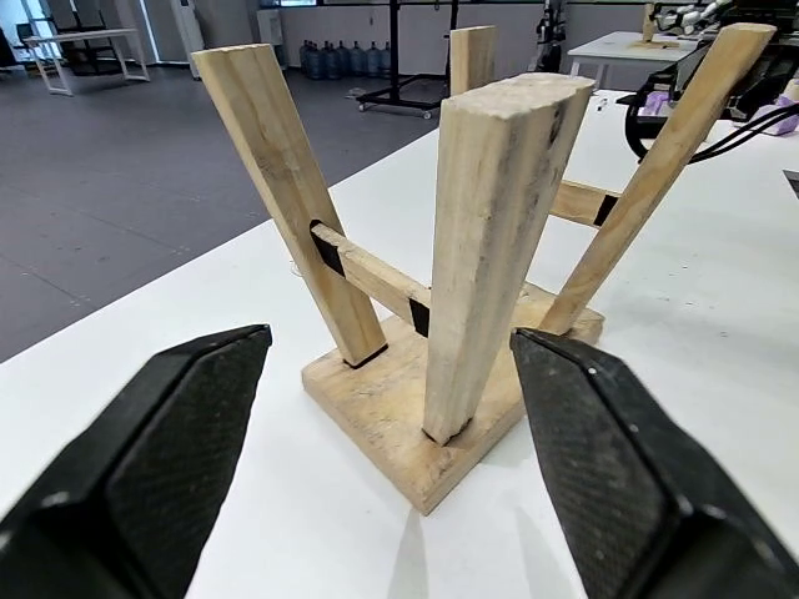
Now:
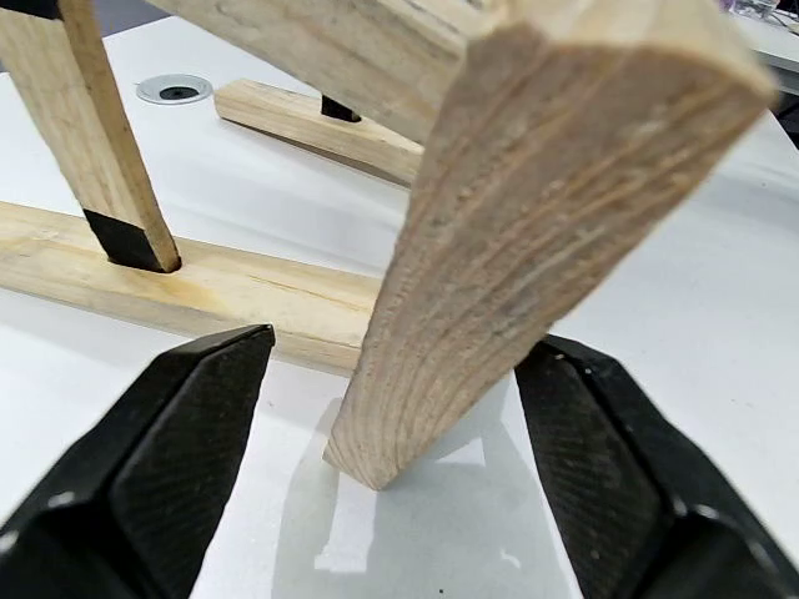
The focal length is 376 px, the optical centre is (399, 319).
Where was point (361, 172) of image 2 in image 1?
hidden
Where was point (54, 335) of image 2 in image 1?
[254, 459]
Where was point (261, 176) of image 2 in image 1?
hidden
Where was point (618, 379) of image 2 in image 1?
on the gripper
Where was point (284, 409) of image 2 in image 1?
[391, 525]
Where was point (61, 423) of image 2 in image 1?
[262, 522]
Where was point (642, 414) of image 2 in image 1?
on the gripper
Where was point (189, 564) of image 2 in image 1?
on the gripper
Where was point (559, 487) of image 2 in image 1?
on the gripper
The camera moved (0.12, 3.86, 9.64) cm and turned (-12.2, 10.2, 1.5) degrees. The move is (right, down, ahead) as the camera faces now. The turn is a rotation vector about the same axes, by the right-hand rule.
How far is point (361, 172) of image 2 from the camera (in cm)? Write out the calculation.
Match in image 1: hidden, so can't triangulate
Depth by eye ≈ 26.9 cm
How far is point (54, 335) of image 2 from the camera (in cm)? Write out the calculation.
Match in image 1: (254, 459)
Lens distortion: small
With the camera's turn undone = (254, 459) rotated by (12.2, -10.2, -1.5) degrees = (185, 386)
Disparity in x = 185 - 54 = 131 px
Pixels from centre = 185 - 399 = -214 px
Depth = (focal length * move right - pixels from centre * move ahead) / disparity = (376 * 0.12 - (-214) * 9.64) / 131 = (45.12 - (-2062.96)) / 131 = 2108.08 / 131 = 16.1 cm
